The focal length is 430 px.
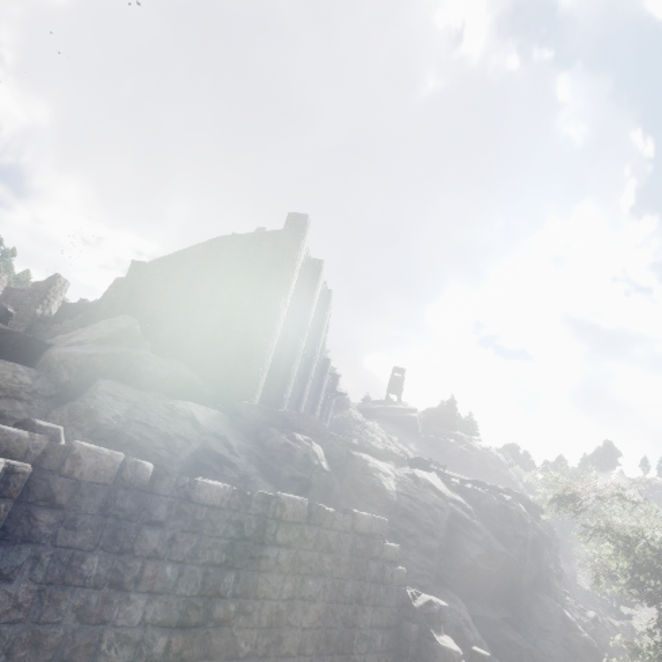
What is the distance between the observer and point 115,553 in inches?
241

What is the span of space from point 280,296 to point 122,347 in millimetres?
8977

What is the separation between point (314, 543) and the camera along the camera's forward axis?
833 cm

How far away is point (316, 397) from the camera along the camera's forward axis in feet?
121

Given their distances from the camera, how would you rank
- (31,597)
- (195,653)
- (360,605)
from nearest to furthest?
1. (31,597)
2. (195,653)
3. (360,605)

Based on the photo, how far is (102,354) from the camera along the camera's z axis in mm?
17641

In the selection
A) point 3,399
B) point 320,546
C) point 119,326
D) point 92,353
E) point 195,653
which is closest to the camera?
point 195,653

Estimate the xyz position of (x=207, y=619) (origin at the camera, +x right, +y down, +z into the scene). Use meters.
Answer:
(-1.89, 4.44, 6.84)

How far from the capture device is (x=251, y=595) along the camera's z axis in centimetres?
736

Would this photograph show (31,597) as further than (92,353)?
No

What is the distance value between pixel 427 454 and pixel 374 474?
57004 millimetres

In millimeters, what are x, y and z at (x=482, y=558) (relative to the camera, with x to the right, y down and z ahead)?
(6422, 9577, 18129)

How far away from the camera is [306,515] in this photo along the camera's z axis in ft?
27.2

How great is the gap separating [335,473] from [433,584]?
5605 mm

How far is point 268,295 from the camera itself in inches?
981

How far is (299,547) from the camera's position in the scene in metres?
8.10

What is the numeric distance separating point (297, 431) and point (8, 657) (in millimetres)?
14598

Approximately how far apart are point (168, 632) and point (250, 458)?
10.5 metres

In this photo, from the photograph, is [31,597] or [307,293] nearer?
[31,597]

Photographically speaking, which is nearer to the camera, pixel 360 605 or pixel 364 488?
pixel 360 605

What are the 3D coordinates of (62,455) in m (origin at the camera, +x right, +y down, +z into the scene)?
(-3.43, 1.60, 5.75)

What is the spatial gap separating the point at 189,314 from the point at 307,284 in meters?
8.13

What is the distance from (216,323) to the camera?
2505 centimetres
